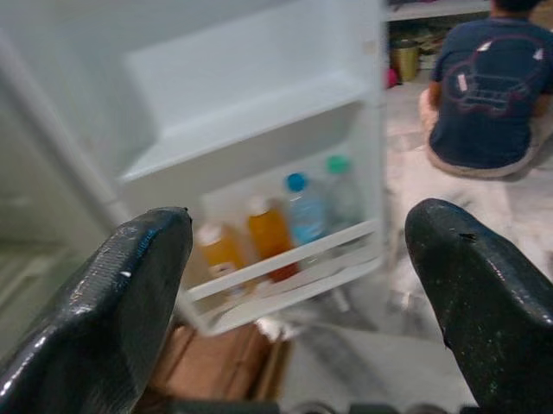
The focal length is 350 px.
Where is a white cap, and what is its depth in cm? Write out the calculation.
Location: (210, 233)
Edge pixels: (209, 222), (209, 245)
Apparent size = 245 - 222 = 23 px
Real size: about 3.4 cm
Depth = focal length * real size / apparent size = 350 * 3.4 / 23 = 51.7 cm
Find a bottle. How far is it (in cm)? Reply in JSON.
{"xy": [270, 235], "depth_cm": 54.2}
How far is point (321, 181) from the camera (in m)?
0.53
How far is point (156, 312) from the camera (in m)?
0.08
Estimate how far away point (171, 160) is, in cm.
40.4
